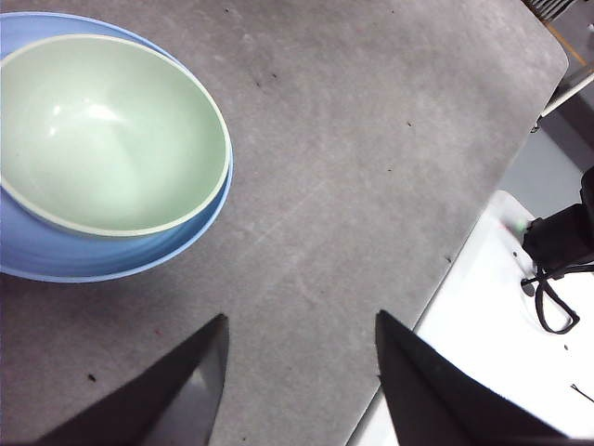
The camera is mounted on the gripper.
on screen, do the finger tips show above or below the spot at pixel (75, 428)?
Above

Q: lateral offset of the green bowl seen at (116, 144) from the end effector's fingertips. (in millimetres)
Left by 131 mm

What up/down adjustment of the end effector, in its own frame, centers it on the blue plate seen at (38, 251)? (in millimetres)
Down by 23 mm

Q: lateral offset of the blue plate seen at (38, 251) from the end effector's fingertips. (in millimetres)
Left by 143 mm

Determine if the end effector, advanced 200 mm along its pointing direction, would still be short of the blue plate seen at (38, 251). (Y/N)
N

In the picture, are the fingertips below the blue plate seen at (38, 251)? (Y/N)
Y

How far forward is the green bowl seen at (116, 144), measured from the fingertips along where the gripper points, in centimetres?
Approximately 19.0 cm

